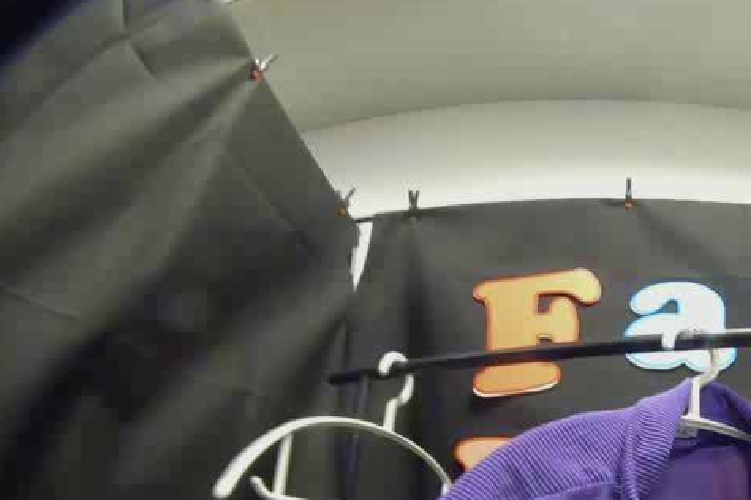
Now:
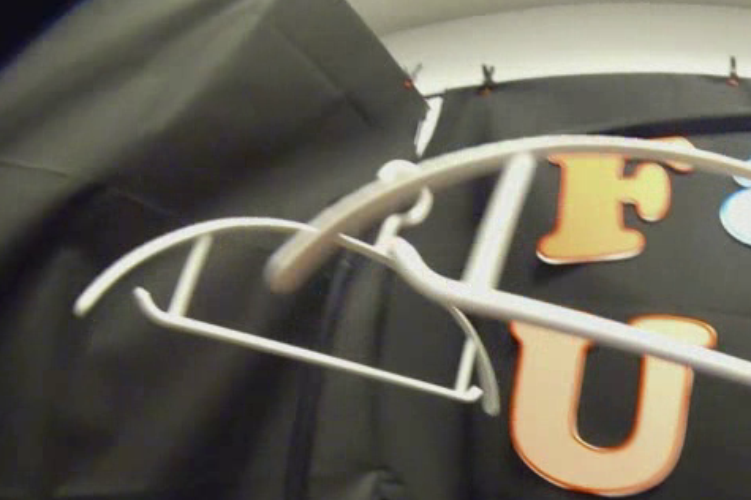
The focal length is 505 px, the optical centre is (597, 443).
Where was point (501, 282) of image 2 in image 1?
[447, 418]
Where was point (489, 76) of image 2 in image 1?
[414, 202]
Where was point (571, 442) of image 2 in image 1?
out of view
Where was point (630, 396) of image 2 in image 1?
out of view
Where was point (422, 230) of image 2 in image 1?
[367, 359]
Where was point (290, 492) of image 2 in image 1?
out of view
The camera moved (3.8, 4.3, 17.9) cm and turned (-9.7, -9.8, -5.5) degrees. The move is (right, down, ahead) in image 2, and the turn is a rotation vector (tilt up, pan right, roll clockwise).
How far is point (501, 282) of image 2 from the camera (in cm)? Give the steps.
Same point in image 1: (447, 418)
Lens distortion: too large to triangulate
Depth ≈ 80.1 cm
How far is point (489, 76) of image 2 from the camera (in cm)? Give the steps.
Same point in image 1: (414, 202)
Lens distortion: too large to triangulate
Depth ≈ 88.0 cm
